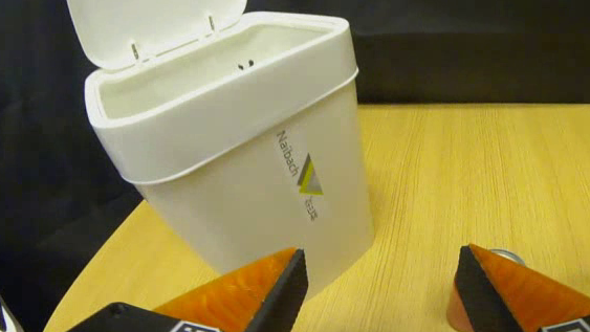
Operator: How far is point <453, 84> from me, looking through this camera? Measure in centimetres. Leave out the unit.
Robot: 51.0
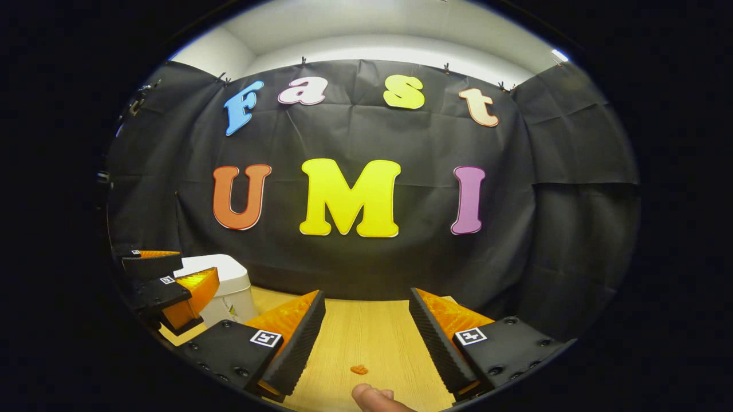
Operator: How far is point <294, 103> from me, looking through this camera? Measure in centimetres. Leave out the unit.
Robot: 65.5
